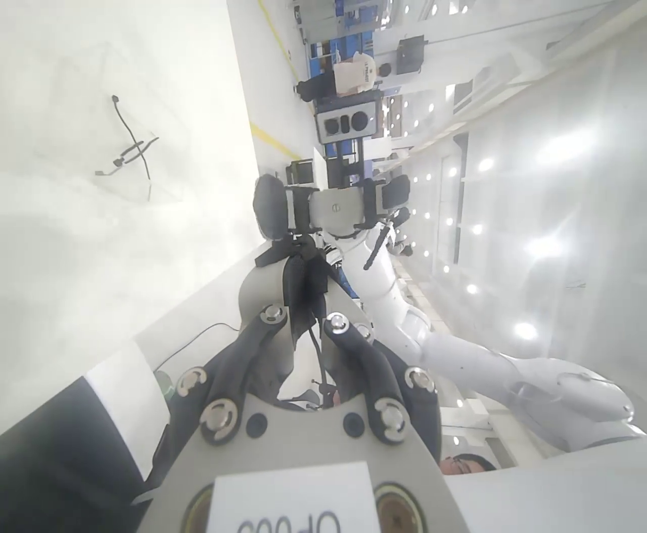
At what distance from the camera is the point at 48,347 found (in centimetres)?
16.8

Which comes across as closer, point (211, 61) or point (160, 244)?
point (160, 244)

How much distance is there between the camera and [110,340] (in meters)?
0.214

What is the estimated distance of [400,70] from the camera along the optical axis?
171.23 inches

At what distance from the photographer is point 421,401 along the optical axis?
0.227 feet

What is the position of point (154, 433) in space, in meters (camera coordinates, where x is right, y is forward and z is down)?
(-0.417, 0.601, 0.450)

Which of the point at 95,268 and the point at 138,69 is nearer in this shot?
the point at 95,268

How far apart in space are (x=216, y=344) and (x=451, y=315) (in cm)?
577.4

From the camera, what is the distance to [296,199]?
23.4 centimetres

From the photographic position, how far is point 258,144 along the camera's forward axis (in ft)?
7.089

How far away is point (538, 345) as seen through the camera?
13.083 feet

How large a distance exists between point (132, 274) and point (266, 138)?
99.00 inches

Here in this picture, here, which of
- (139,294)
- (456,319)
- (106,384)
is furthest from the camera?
(456,319)

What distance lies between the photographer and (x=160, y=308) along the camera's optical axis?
0.270 metres

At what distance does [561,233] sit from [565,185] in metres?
0.725

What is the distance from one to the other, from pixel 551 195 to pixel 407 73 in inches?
133.49

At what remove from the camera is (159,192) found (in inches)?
10.78

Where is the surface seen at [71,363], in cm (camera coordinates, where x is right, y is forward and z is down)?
(-19.4, 18.2, 8.0)

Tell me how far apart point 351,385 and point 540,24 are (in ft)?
19.968

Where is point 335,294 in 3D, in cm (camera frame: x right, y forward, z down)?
(1.4, 12.9, 1.7)

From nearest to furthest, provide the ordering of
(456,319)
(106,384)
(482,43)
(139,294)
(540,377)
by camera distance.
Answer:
(139,294)
(540,377)
(106,384)
(482,43)
(456,319)

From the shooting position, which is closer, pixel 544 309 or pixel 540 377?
pixel 540 377

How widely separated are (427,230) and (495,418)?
4313 millimetres
